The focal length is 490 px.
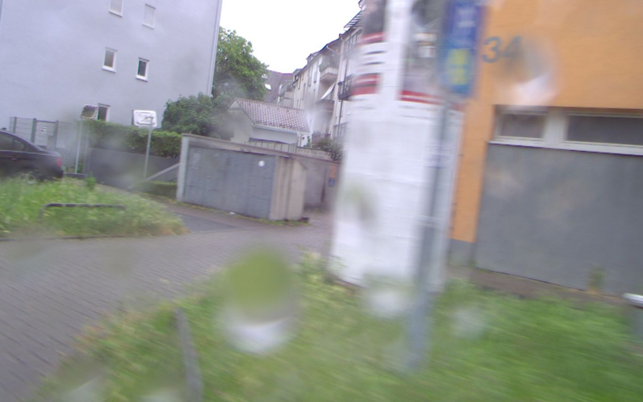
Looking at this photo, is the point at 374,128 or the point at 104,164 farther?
the point at 104,164

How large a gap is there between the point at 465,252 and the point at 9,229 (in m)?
7.71

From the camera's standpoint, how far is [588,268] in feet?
28.2

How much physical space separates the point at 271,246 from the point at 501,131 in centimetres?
505

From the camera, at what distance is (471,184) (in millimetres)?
9690

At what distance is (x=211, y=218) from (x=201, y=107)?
14707 millimetres

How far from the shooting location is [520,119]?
966 centimetres

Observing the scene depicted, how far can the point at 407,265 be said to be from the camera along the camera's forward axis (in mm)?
5455

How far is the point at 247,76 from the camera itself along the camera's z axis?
50889mm

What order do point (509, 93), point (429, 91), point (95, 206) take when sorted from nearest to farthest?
point (429, 91), point (95, 206), point (509, 93)

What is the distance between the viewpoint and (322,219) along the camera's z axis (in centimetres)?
1526

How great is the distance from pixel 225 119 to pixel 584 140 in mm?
19139

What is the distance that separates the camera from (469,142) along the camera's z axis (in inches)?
383

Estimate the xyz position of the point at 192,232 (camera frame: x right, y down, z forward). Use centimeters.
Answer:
(-244, 56, 928)

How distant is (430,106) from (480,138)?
4.64 meters

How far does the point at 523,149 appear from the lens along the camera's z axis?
9190 mm

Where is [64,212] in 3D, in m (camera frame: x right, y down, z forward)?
(-4.11, 0.17, 7.86)

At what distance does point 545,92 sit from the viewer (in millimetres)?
8941

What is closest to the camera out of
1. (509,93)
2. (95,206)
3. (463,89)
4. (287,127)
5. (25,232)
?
(463,89)

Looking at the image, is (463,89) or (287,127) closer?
(463,89)

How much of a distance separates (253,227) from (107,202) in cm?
331

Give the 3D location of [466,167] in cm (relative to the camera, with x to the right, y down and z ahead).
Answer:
(286, -65, 973)
